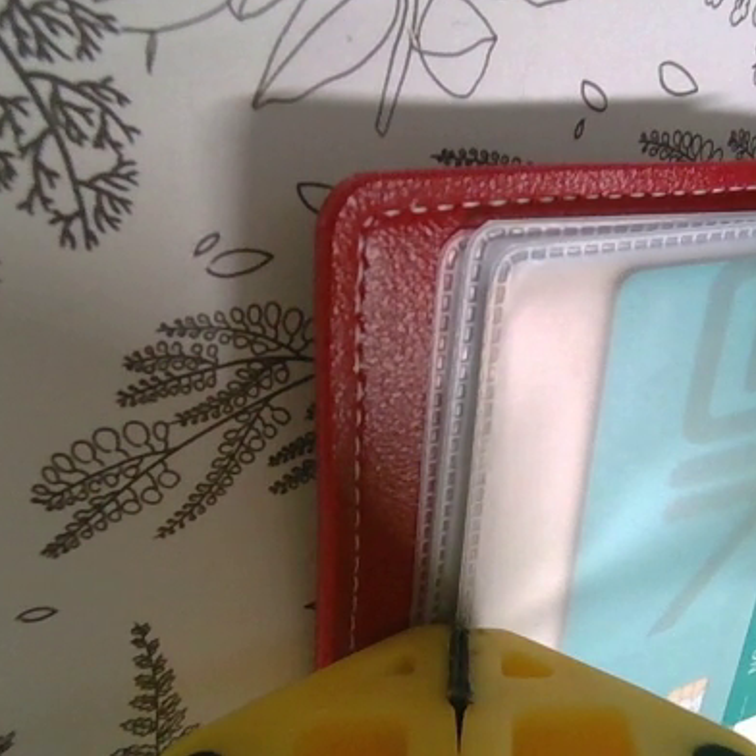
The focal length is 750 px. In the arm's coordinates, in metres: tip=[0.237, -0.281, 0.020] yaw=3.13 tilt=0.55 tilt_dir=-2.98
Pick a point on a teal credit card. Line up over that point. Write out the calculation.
Teal credit card: at (726, 450)
Going straight down, the gripper lands at: (425, 630)
Error right in the image ≈ 0.040 m
Error up in the image ≈ 0.021 m
Image right, in the arm's axes = (cos(yaw), sin(yaw)) = (cos(3.13), sin(3.13)) = (-1.000, 0.012)
Image up, in the arm's axes = (-sin(yaw), cos(yaw)) = (-0.012, -1.000)
Move = error right * image right + error up * image up = 0.040 * (-1.000, 0.012) + 0.021 * (-0.012, -1.000) = (-0.040, -0.021) m
Target = tip + move = (0.237, -0.281) + (-0.040, -0.021) = (0.197, -0.302) m
Distance to move = sqrt((-0.040)^2 + (-0.021)^2) = 0.045 m
Lined up to begin with (within 0.02 m)? 0.045 >= 0.02, so no
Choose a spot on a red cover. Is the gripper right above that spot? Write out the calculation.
Red cover: at (344, 450)
Going straight down, the gripper lands at: (425, 630)
Error right in the image ≈ -0.012 m
Error up in the image ≈ 0.033 m
Image right, in the arm's axes = (cos(yaw), sin(yaw)) = (cos(3.13), sin(3.13)) = (-1.000, 0.012)
Image up, in the arm's axes = (-sin(yaw), cos(yaw)) = (-0.012, -1.000)
Move = error right * image right + error up * image up = -0.012 * (-1.000, 0.012) + 0.033 * (-0.012, -1.000) = (0.012, -0.033) m
Target = tip + move = (0.237, -0.281) + (0.012, -0.033) = (0.249, -0.314) m
Distance to move = sqrt(0.012^2 + (-0.033)^2) = 0.035 m
Lined up (within 0.02 m)? 0.035 >= 0.02, so no
